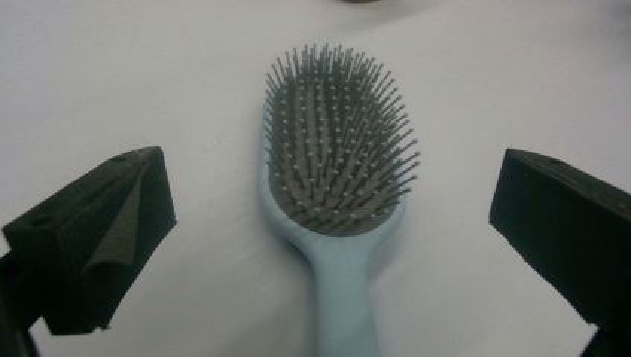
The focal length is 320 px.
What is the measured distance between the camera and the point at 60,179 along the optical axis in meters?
0.159

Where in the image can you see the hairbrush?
[338,195]
